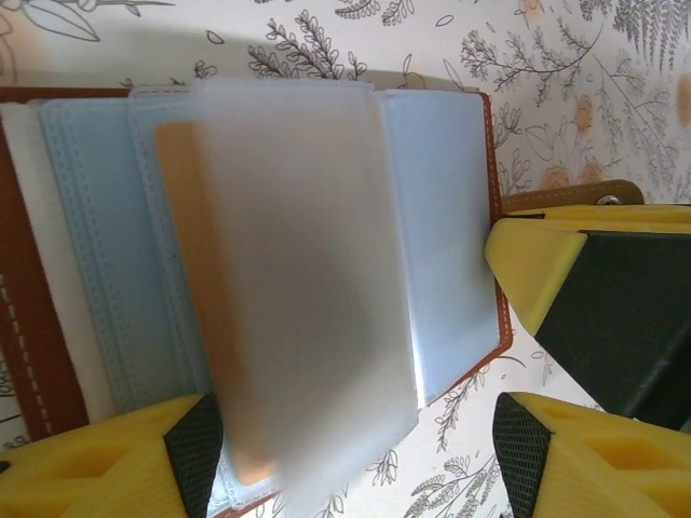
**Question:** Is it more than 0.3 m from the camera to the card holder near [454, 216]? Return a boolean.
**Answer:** false

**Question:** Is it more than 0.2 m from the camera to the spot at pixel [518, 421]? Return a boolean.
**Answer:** false

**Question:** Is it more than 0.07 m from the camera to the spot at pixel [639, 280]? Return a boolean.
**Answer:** true

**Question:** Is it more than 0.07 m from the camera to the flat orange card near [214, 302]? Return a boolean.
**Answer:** true

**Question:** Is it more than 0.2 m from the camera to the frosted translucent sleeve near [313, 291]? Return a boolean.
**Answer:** false

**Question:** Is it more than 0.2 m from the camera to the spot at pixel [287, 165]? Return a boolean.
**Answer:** false

